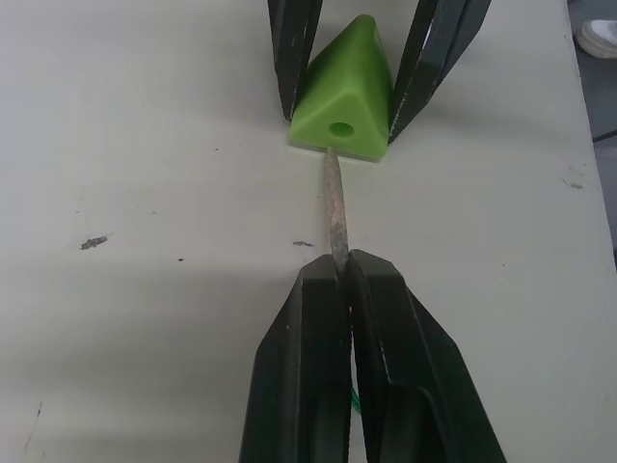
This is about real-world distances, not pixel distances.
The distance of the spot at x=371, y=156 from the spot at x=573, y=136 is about 7.7 cm.
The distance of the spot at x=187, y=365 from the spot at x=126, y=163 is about 6.4 cm.
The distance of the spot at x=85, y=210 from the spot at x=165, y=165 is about 2.7 cm.
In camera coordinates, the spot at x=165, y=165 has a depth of 11.8 cm.
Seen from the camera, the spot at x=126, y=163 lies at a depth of 11.7 cm.
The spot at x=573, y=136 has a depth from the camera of 13.5 cm.
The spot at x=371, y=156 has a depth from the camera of 12.0 cm.
